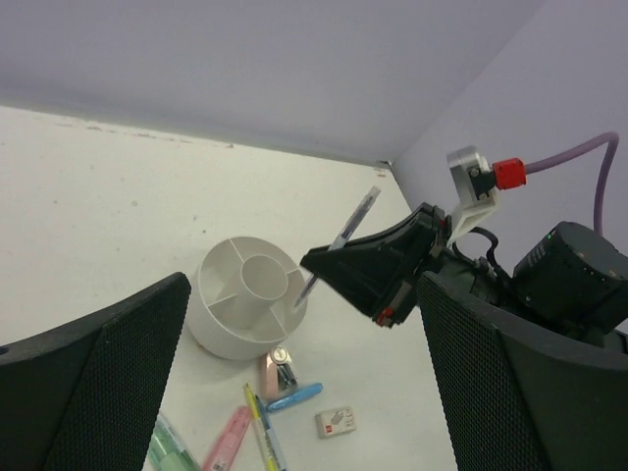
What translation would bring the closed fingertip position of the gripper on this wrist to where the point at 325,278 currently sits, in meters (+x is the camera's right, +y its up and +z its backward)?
(0.013, -0.011, -0.197)

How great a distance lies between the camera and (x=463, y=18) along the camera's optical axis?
2.343 ft

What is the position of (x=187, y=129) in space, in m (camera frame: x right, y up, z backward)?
(-0.248, 0.205, -0.713)

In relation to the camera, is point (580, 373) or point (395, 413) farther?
point (395, 413)

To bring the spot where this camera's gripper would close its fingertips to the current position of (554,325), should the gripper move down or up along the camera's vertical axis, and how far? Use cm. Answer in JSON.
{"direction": "down", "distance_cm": 3.7}

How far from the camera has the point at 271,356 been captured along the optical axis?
516 mm

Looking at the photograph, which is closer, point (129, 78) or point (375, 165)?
point (129, 78)

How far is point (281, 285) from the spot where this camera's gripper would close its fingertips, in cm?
33.7

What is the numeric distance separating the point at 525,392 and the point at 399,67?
2.622ft

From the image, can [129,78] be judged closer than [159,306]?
No

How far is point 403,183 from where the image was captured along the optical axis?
103.3 centimetres

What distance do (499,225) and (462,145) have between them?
21.1cm

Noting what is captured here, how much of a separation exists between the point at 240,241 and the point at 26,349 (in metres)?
0.434

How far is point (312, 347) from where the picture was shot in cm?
58.6

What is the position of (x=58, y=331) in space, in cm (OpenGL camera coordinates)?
(-6.4, -2.3, -9.2)

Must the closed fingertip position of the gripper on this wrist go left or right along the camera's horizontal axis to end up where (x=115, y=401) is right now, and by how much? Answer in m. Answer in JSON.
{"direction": "left", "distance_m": 0.045}

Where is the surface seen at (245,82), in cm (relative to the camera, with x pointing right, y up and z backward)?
(-13.3, 27.9, -68.4)

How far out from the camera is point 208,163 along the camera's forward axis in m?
0.689

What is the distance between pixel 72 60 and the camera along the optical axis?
55.7 centimetres

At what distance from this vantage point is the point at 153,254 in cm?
53.7

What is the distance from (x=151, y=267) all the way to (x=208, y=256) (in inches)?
4.29

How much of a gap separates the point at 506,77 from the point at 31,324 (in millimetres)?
929

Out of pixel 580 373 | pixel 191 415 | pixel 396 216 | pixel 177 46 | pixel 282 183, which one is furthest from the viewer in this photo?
pixel 396 216

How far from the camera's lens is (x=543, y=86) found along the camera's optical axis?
751mm

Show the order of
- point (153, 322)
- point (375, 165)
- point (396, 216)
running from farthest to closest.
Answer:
point (375, 165) > point (396, 216) > point (153, 322)

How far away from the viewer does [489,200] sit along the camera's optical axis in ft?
0.894

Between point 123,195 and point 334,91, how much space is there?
1.462 feet
